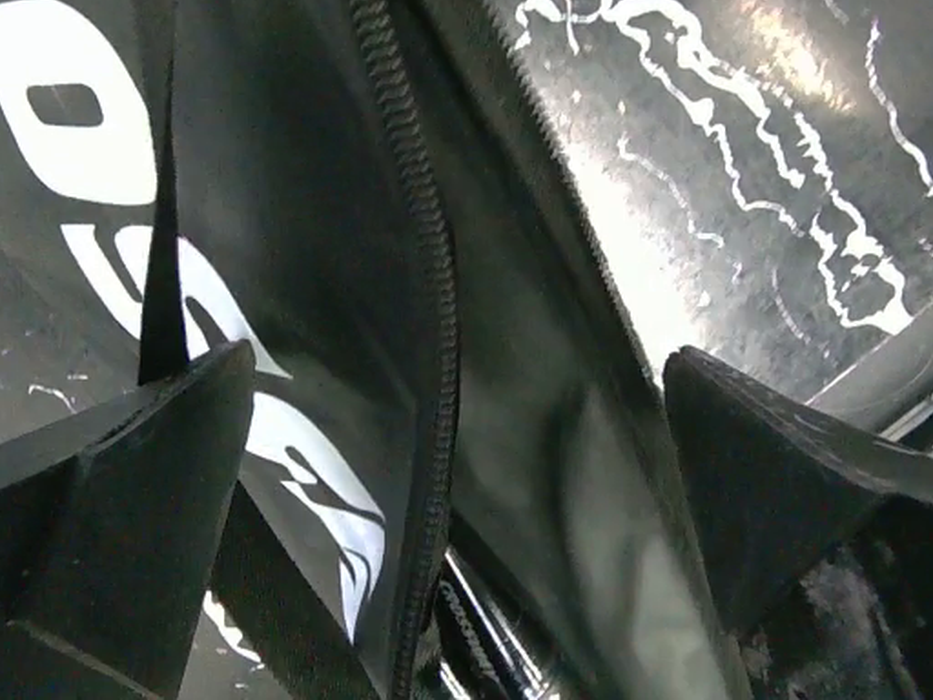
Ignoring left-right and up-down, how far ahead of the fingers along the gripper's axis is the white lettering located at (35, 42)?
a: 137mm
b: 89mm
c: 37mm
d: 58mm
b: 89mm
The white lettering located at (35, 42): left or right of the hand?
a: right
b: left
b: left
